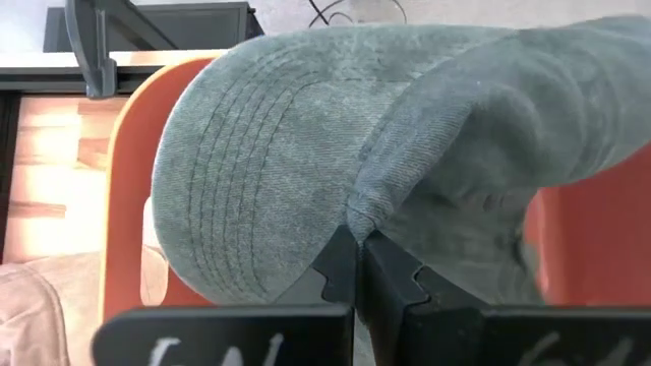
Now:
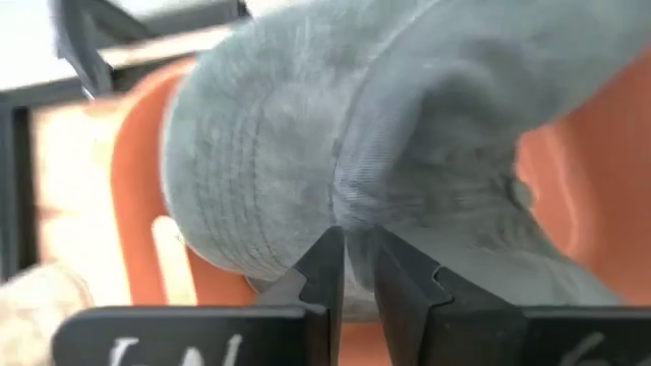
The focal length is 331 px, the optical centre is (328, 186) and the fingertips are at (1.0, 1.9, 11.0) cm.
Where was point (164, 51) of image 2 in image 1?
[178, 57]
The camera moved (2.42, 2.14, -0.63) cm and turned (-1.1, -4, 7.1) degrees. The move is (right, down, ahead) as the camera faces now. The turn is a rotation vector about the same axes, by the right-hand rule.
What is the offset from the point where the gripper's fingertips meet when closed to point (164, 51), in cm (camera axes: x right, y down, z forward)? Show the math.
Match in image 1: (178, 57)
Lens distortion: small
Corrected for the turn = (178, 57) rotated by (1.1, 4, -7.1) degrees = (189, 71)
Parallax in x = 189 - 164 = 25 px
Pixels from centre = 189 - 328 = -139 px
Depth = (focal length × move right - pixels from centre × move ahead) / parallax = (331 × 2.42 - (-139) × (-0.63)) / 25 = (801.02 - 87.57) / 25 = 713.45 / 25 = 28.5 cm
Right of the camera ≈ -14.3 cm
Down from the camera ≈ -11.8 cm
Offset = (right, down, depth) - fingertips = (-14.3, -11.8, 28.5) - (1.0, 1.9, 11.0) = (-15.3, -13.7, 17.5) cm
If I closed now, would that point be between the fingertips? no
